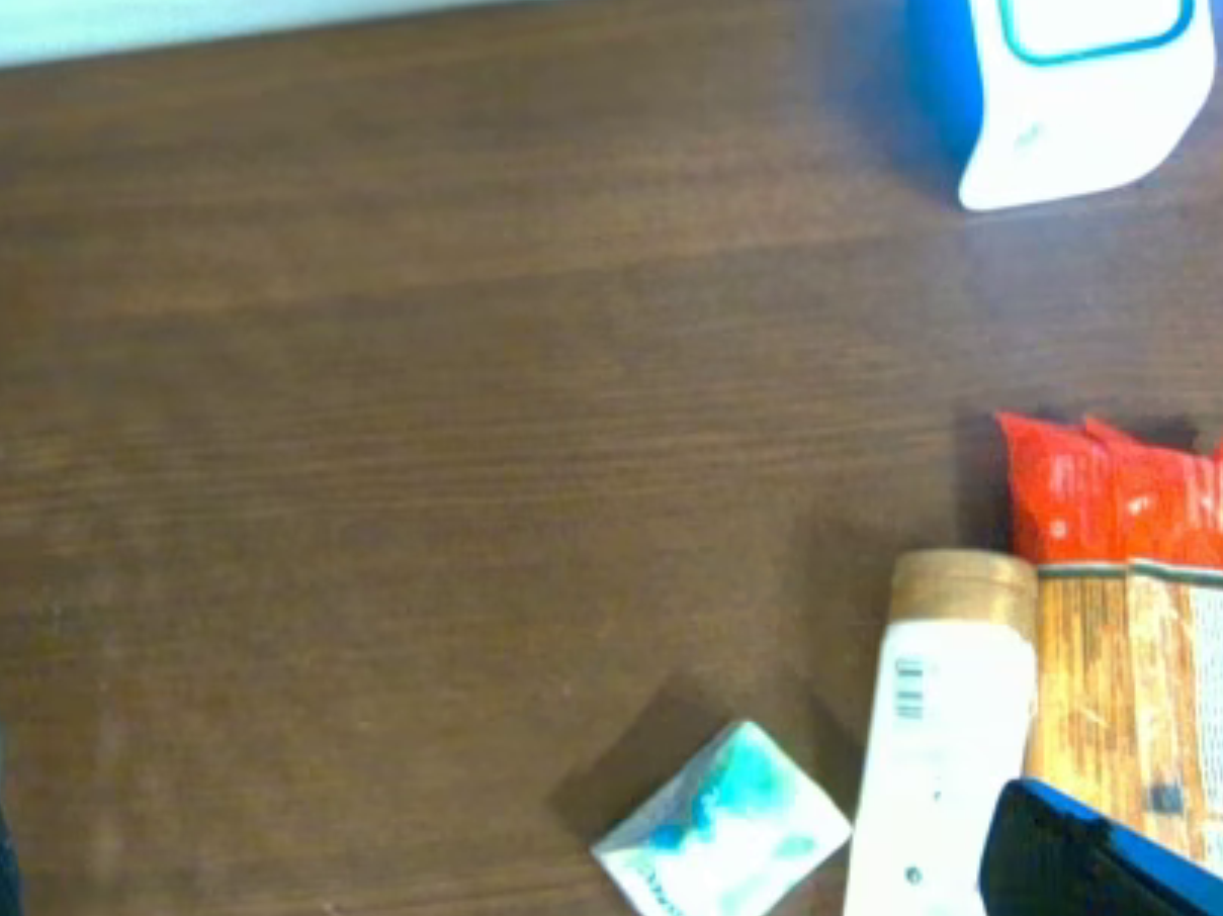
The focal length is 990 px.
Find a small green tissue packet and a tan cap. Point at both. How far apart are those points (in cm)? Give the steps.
Small green tissue packet: pixel (735, 826), depth ~ 33.5 cm
Tan cap: pixel (960, 583), depth ~ 34.4 cm
Difference in the image plane ~ 11.5 cm
Depth difference = 34.4 - 33.5 = 0.9 cm
Straight-line distance = sqrt(difference in the image plane**2 + depth difference**2) = sqrt(11.5**2 + 0.9**2) = 11.5 cm
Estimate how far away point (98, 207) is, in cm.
46.4
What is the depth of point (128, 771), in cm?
38.6
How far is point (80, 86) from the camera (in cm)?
48.4
